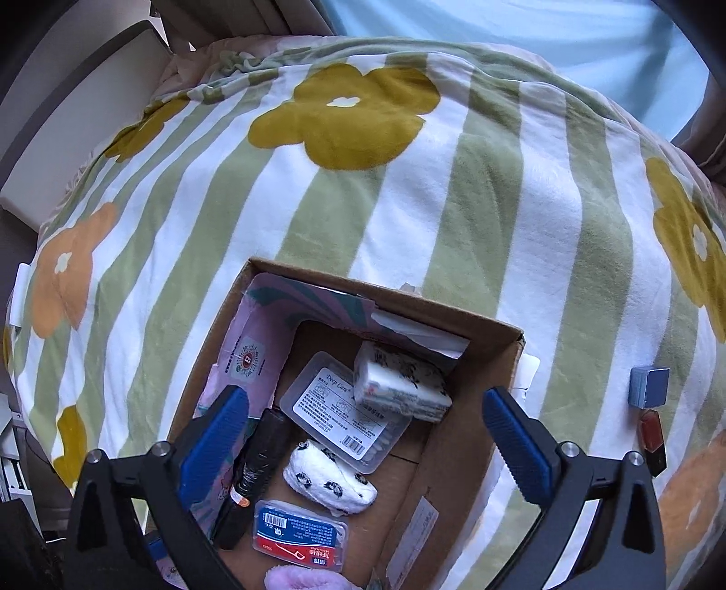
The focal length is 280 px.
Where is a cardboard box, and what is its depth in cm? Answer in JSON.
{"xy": [472, 436], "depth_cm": 12.8}
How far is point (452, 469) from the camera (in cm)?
13.1
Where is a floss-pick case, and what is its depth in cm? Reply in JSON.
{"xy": [300, 536], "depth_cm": 15.6}
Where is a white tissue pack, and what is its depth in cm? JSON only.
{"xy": [399, 386], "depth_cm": 16.7}
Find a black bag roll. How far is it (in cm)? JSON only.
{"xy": [261, 459], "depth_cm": 18.3}
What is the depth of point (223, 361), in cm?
15.3
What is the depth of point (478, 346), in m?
0.145
